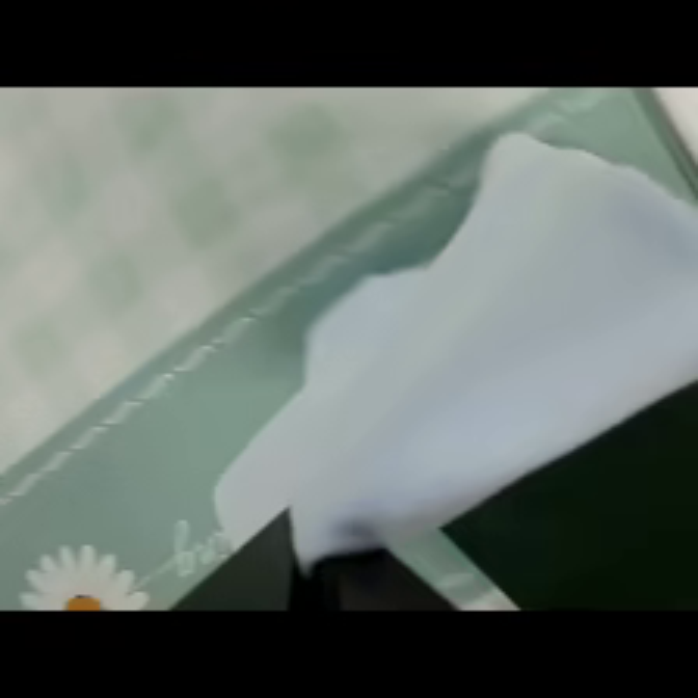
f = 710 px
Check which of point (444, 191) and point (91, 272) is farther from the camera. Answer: point (91, 272)
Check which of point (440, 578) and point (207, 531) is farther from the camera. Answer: point (207, 531)
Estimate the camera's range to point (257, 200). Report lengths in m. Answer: 0.48
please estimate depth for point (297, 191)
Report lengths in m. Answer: 0.47
